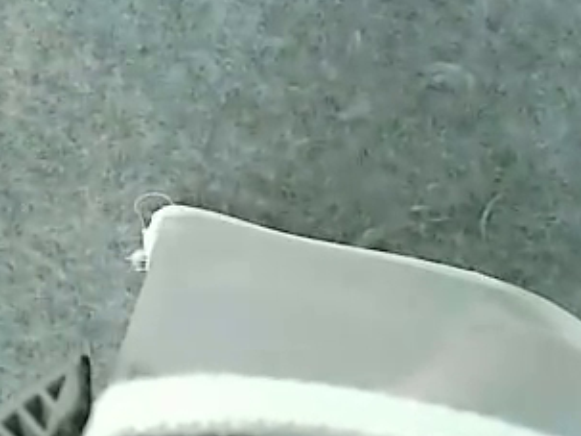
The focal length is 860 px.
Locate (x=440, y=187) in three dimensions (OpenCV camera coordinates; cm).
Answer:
(4.9, -1.0, 29.8)

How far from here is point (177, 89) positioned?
281 millimetres

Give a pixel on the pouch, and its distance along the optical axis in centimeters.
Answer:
(380, 325), 27.8 centimeters

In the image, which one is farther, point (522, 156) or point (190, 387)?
point (522, 156)

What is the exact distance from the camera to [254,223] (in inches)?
11.12

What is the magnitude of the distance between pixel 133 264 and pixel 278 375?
2.29 inches

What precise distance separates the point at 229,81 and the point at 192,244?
0.179ft

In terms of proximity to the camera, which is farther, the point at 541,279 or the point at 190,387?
the point at 541,279

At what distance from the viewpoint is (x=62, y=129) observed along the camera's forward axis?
271 mm

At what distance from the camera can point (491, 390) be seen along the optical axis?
11.17 inches

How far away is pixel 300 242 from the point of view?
0.930 feet

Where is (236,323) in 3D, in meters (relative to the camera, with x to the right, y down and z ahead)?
(-0.017, 0.033, 0.268)

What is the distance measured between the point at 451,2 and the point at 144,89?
107mm

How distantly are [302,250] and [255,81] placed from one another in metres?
0.057

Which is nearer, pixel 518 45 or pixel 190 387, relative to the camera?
pixel 190 387

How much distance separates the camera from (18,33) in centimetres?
27.1

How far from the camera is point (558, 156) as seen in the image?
1.014 feet

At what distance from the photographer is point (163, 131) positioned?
0.279 m
